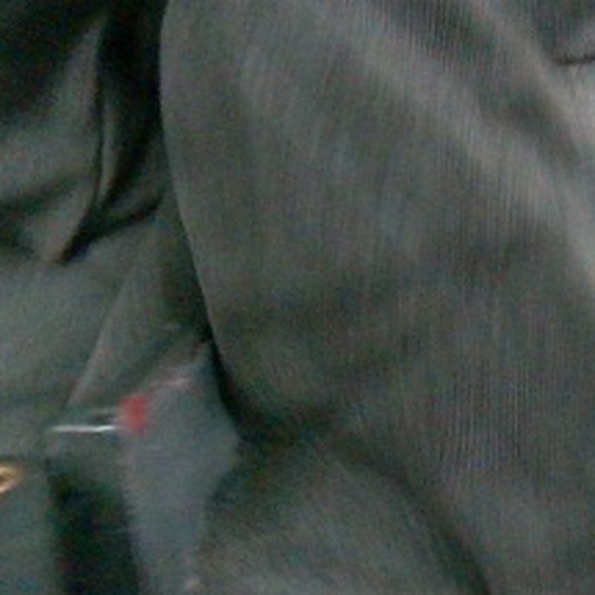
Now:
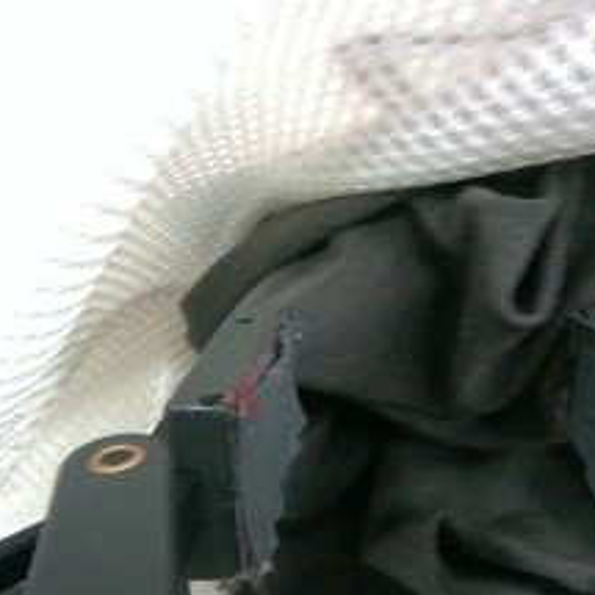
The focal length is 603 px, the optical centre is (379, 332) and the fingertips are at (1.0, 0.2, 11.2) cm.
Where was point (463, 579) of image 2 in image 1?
[0, 262]
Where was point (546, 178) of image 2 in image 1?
out of view
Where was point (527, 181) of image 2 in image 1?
out of view
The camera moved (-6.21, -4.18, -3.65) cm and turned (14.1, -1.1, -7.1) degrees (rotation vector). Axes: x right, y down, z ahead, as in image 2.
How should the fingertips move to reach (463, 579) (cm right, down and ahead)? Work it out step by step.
Same point in image 1: (0, 262)
Lens distortion: small
Without the rotation = (0, 262) rotated by (-14.1, 1.1, 7.1) degrees = (21, 366)
Parallax in x = 21 - 463 = -442 px
Pixels from centre = 21 - 379 = -358 px
Depth = (focal length × move right - pixels from centre × move ahead) / parallax = (603 × (-6.21) - (-358) × (-3.65)) / (-442) = (-3744.63 - 1306.7) / (-442) = -5051.33 / (-442) = 11.4 cm
Right of the camera = (x - centre x) × depth / focal length = (463 - 379) × 11.4 / 603 = 1.6 cm
Down from the camera = (y - centre y) × depth / focal length = (579 - 332) × 11.4 / 603 = 4.7 cm
Offset = (right, down, depth) - fingertips = (1.6, 4.7, 11.4) - (1.0, 0.2, 11.2) = (0.6, 4.5, 0.2) cm
Is that point where the fingertips would close? no
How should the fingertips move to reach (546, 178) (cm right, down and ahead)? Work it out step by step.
Same point in image 1: out of view, so can't triangulate
Estimated depth ≈ 10.2 cm
Right of the camera = (x - centre x) × depth / focal length = (546 - 379) × 10.2 / 603 = 2.8 cm
Down from the camera = (y - centre y) × depth / focal length = (178 - 332) × 10.2 / 603 = -2.6 cm
Offset = (right, down, depth) - fingertips = (2.8, -2.6, 10.2) - (1.0, 0.2, 11.2) = (1.8, -2.8, -1.0) cm
Is that point where the fingertips would close? no
